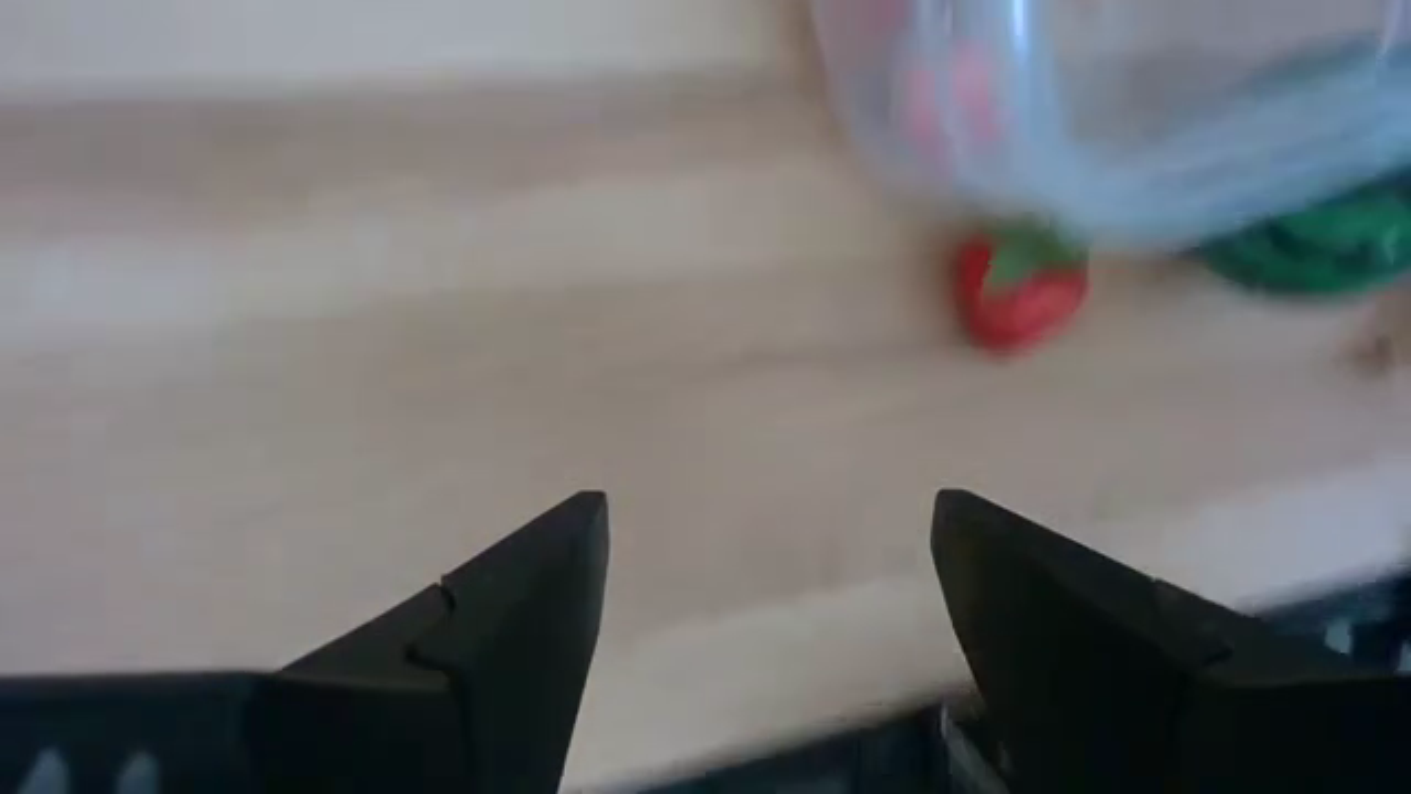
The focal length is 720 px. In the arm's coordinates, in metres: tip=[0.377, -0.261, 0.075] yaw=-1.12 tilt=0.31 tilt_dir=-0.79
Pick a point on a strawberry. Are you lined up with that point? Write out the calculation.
Strawberry: pixel (1019, 287)
Where the gripper would land: (665, 409)
Offset right in the image ≈ 0.082 m
Offset up in the image ≈ 0.030 m
Image right, in the arm's axes = (cos(yaw), sin(yaw)) = (cos(-1.12), sin(-1.12)) = (0.436, -0.900)
Image up, in the arm's axes = (-sin(yaw), cos(yaw)) = (0.900, 0.436)
Move = offset right · image right + offset up · image up = 0.082 · (0.436, -0.900) + 0.030 · (0.900, 0.436) = (0.063, -0.061) m
Target = tip + move = (0.377, -0.261) + (0.063, -0.061) = (0.440, -0.322) m
Length of the move = √(0.063² + (-0.061)²) = 0.088 m
Lined up (within 0.02 m)? 0.088 ≥ 0.02, so no
